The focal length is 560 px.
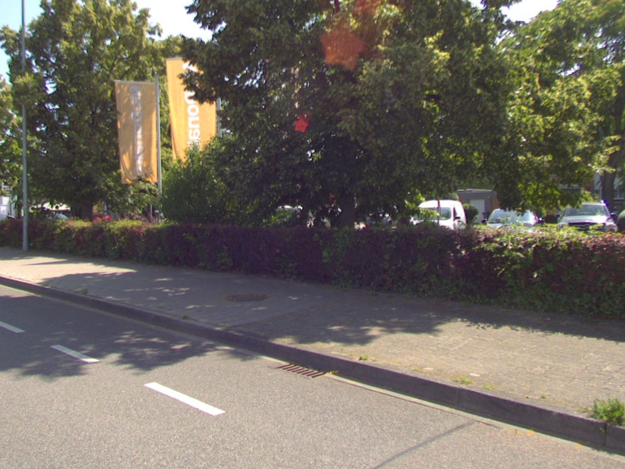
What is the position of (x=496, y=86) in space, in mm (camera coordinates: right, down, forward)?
(3048, -2412, 9585)

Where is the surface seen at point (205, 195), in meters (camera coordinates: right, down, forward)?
(-2.82, -0.99, 14.26)

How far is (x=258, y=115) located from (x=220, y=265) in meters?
3.17

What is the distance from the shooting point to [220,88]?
10.7m

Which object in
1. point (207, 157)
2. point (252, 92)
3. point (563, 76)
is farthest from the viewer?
point (207, 157)

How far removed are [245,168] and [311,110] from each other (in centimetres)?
174

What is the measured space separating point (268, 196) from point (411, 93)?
3.68m

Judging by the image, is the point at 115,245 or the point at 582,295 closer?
the point at 582,295

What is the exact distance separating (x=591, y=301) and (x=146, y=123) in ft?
52.6

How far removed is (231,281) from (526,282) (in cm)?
490

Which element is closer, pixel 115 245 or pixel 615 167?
pixel 615 167

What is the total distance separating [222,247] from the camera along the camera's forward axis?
11342mm

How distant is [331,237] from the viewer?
934 centimetres

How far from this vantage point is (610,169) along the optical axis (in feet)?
35.4

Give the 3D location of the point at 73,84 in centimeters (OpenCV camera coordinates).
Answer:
(-875, -537, 1938)

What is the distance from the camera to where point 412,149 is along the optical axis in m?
9.22

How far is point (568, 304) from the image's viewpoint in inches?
279

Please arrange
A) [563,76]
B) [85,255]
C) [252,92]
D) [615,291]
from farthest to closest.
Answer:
[85,255] > [563,76] > [252,92] > [615,291]

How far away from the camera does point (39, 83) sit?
17670 mm

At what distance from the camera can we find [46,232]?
17057 millimetres

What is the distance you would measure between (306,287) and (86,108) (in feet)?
41.1

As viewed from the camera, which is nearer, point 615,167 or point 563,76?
point 615,167

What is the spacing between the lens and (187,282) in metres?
9.99
